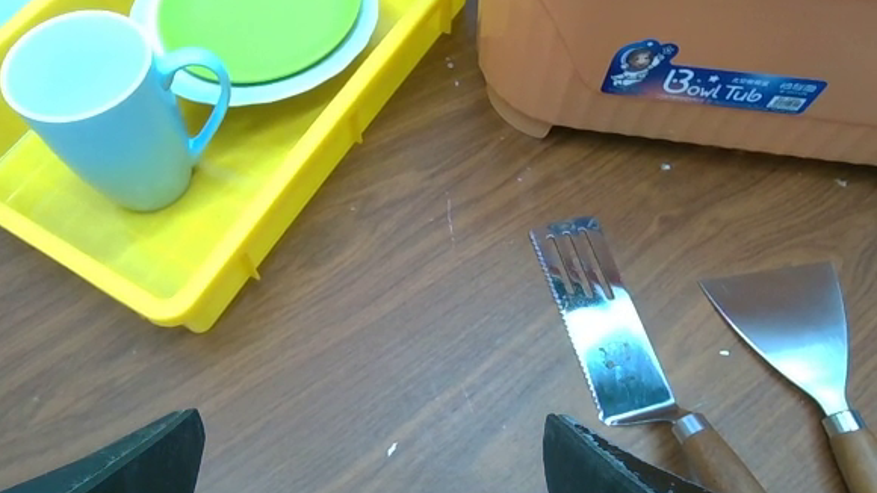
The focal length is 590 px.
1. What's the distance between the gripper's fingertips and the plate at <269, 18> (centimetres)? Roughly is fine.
38 centimetres
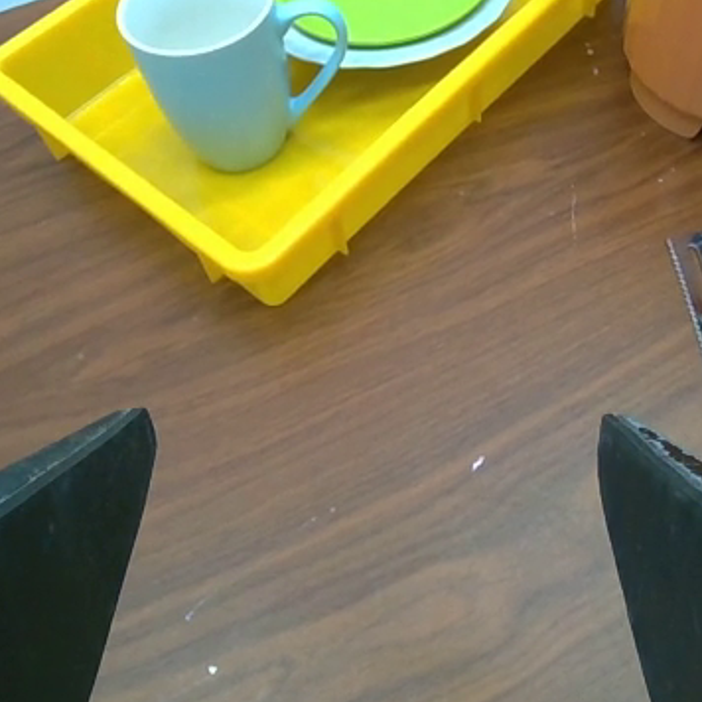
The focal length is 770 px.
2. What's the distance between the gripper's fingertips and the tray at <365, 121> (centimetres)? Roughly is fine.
37 centimetres
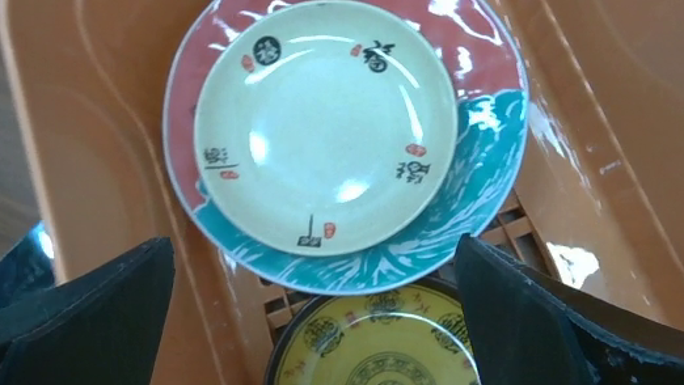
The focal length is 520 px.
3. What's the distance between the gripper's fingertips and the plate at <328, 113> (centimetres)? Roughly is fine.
17 centimetres
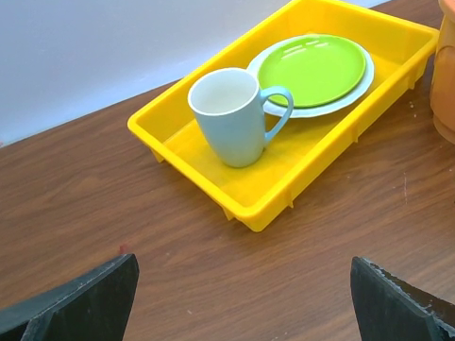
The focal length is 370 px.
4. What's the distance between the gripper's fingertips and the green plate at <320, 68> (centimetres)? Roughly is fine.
43 centimetres
